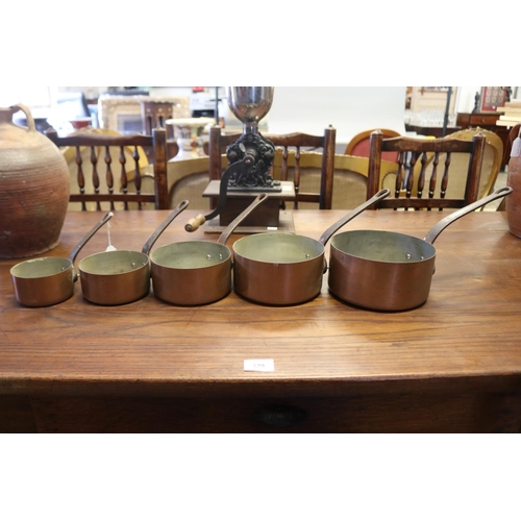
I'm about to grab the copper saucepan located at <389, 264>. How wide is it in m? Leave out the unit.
0.17
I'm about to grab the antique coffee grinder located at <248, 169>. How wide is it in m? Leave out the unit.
0.20
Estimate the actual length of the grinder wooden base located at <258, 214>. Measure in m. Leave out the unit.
0.23
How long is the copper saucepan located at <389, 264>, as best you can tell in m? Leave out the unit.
0.39
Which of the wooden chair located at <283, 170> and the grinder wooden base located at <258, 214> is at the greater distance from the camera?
wooden chair
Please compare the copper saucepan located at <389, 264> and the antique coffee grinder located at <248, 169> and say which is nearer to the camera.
copper saucepan
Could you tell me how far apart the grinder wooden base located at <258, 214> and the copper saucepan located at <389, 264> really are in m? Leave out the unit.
0.53
